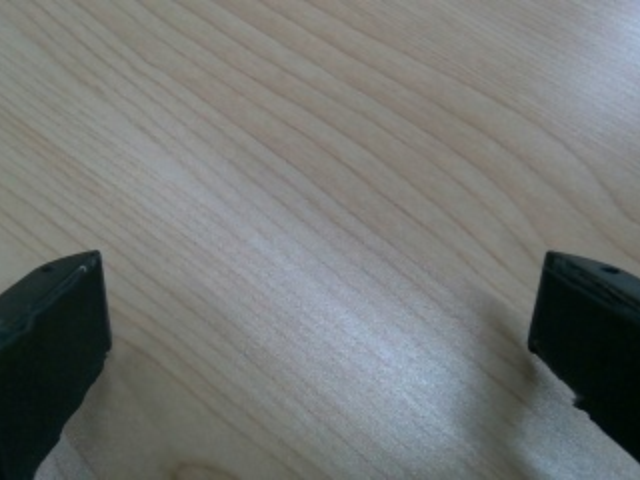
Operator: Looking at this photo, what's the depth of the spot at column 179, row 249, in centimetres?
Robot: The spot at column 179, row 249 sits about 11.1 cm away.
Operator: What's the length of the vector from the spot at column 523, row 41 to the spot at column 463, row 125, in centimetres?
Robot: I get 4.4 cm.
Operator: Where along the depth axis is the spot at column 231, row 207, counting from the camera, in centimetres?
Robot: Around 11.7 cm.
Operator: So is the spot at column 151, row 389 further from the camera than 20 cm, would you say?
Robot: no
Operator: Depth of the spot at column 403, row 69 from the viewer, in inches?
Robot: 5.6 in, roughly.
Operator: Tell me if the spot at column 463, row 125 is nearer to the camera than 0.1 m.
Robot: no
